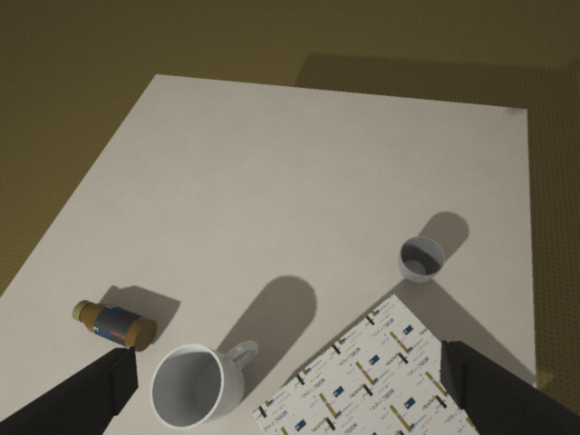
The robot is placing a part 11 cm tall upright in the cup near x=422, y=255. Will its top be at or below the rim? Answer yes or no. no
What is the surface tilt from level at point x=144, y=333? 90°
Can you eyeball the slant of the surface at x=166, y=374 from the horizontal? 89°
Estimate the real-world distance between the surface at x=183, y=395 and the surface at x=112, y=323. 14 cm
